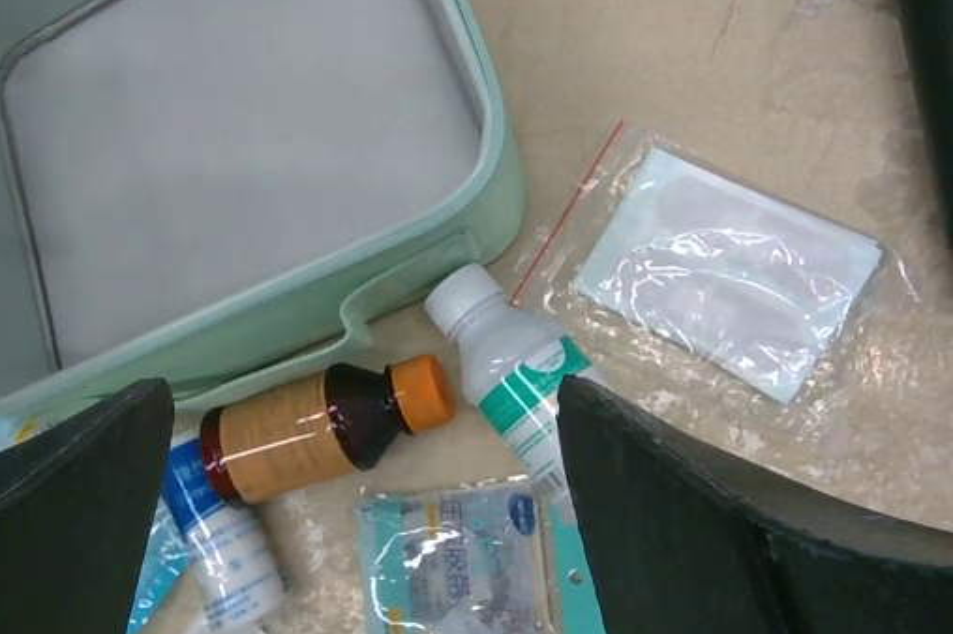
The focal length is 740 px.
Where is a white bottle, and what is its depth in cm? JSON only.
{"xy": [516, 355], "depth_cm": 26.3}
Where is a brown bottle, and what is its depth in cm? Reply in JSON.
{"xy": [329, 424], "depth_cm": 28.0}
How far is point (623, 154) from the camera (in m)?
0.30
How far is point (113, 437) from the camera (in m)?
0.12
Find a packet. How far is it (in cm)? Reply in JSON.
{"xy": [454, 580], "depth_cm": 28.8}
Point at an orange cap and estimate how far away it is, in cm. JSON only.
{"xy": [424, 396], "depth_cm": 27.8}
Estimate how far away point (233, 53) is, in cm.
36.3
